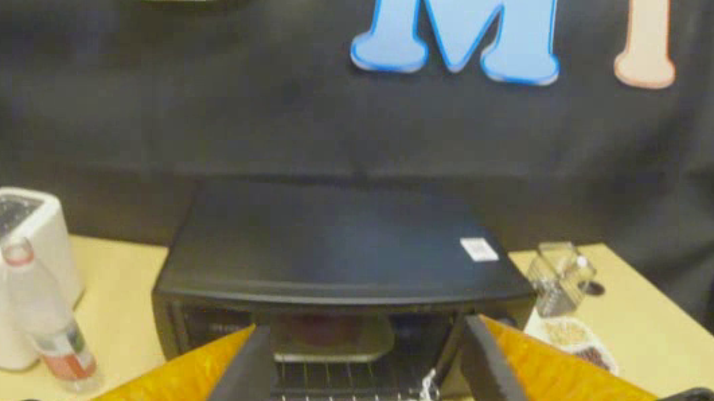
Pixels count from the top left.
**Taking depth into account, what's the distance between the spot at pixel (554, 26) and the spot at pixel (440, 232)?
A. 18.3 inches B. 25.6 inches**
A.

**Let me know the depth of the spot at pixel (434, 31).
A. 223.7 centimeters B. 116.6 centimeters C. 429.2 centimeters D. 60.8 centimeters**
D.

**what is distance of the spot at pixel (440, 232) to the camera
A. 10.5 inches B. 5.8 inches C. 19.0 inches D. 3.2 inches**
C.

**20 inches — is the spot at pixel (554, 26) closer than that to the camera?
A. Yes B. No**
B.

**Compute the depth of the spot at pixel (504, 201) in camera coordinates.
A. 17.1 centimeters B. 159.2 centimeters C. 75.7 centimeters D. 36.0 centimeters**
C.

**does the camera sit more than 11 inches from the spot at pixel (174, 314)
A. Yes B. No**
A.

